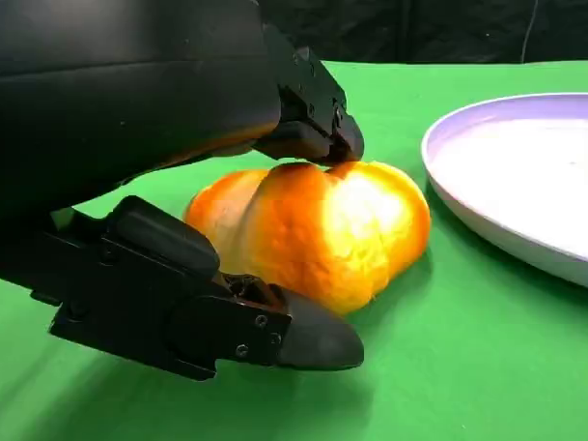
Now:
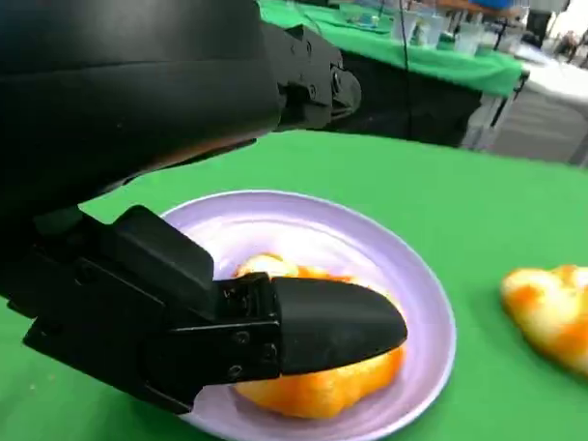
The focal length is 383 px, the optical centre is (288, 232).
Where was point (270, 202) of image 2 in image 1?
[550, 106]
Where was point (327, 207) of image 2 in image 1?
out of view
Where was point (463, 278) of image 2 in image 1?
out of view
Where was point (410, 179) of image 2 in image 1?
out of view
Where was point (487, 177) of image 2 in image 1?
out of view
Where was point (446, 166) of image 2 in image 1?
out of view
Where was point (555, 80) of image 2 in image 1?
out of view
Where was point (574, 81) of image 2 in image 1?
out of view
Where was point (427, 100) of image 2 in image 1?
out of view
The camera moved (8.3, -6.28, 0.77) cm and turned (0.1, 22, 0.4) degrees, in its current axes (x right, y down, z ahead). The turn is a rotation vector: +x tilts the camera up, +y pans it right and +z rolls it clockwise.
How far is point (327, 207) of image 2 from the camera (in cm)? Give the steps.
Same point in image 1: out of view, so can't triangulate
Depth by eye ≈ 29.4 cm
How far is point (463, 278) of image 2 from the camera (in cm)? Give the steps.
Same point in image 1: out of view, so can't triangulate
Depth by eye ≈ 28.6 cm
